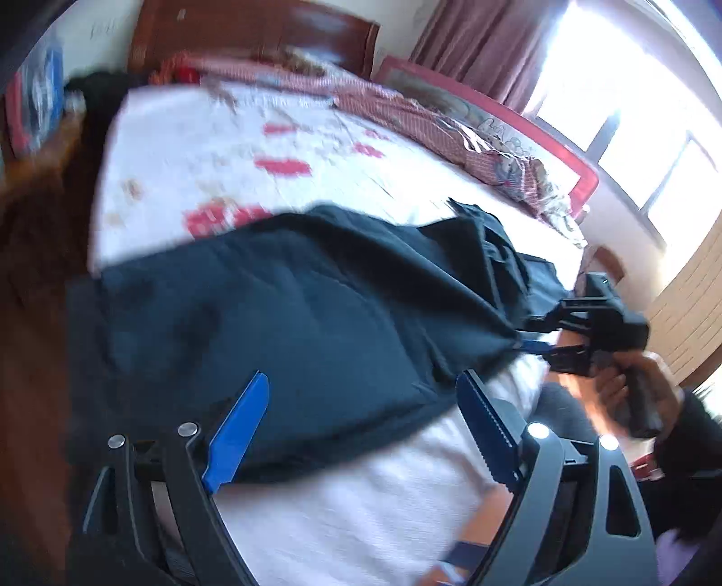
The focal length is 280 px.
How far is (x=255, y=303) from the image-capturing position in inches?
9.24

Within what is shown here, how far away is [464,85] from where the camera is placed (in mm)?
1307

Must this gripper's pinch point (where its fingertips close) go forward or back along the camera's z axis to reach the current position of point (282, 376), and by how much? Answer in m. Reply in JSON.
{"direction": "forward", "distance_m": 0.067}

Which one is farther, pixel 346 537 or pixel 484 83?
pixel 484 83

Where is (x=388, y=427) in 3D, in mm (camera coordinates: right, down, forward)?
(23, 100, 209)

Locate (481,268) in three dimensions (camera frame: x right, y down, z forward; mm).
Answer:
(184, -52, 391)

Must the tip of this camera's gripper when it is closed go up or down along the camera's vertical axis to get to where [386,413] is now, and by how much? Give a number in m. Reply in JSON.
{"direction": "down", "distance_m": 0.055}

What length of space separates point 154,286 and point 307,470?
202 millimetres

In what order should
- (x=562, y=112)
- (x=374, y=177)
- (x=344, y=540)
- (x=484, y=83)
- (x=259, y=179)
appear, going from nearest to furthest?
1. (x=344, y=540)
2. (x=259, y=179)
3. (x=374, y=177)
4. (x=562, y=112)
5. (x=484, y=83)

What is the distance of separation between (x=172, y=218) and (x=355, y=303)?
26.4 centimetres

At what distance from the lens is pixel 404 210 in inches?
20.05

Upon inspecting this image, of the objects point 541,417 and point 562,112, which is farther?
point 562,112

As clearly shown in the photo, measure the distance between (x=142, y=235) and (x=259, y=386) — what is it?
0.293m

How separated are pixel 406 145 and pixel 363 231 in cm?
74.9

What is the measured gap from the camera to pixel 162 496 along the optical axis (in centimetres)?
12.4

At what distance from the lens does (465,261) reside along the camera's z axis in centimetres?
40.5

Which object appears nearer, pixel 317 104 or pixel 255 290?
pixel 255 290

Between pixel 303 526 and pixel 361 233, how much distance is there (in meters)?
0.301

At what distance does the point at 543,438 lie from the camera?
0.062 meters

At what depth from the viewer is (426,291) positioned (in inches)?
12.85

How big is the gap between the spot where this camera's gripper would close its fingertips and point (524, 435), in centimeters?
8.1

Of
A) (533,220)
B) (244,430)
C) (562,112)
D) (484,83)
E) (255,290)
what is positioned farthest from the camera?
(484,83)

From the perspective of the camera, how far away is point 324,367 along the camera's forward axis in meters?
0.217

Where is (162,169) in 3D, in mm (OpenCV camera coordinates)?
(-342, -232, 352)

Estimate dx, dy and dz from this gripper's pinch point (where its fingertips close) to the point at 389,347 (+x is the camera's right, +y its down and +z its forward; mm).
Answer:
(29, 7, 134)

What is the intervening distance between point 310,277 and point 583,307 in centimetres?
30.9

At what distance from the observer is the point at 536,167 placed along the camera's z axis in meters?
0.834
